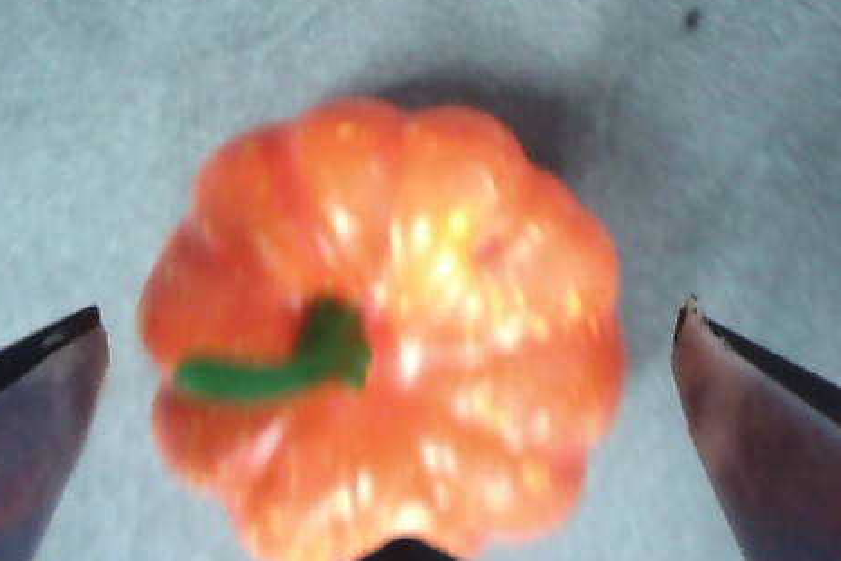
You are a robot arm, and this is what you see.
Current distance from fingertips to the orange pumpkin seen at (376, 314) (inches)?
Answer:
0.5 inches
